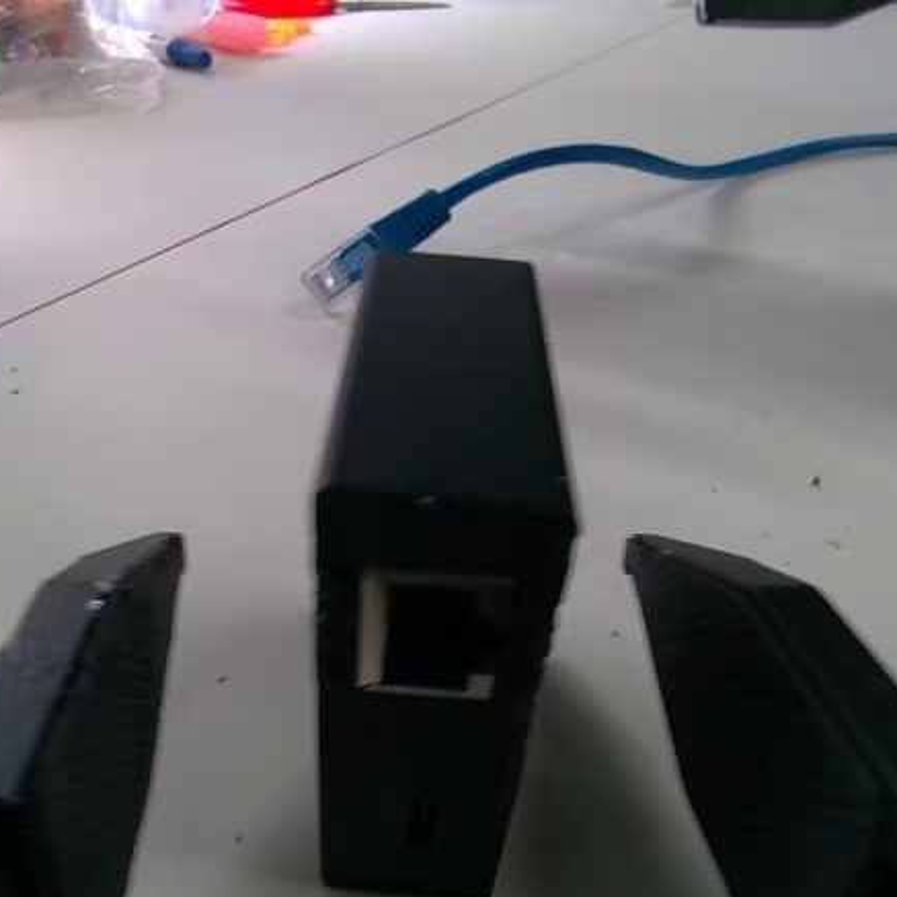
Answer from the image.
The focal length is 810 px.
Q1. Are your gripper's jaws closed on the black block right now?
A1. No, there is a gap between the block and the jaws on both sides.

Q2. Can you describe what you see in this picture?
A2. A black block with a square opening stands on a white surface between two dark gripper jaws, with a blue cable lying behind it and some colourful items in the far corner.

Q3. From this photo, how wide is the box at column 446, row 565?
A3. 0.022 meters

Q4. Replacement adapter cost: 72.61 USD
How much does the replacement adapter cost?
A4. The replacement adapter costs 72.61 USD.

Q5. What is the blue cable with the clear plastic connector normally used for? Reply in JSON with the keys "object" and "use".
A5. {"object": "blue network cable", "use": "connecting devices to a wired network"}

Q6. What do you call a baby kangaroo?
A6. A joey

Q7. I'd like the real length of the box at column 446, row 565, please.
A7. 0.082 meters

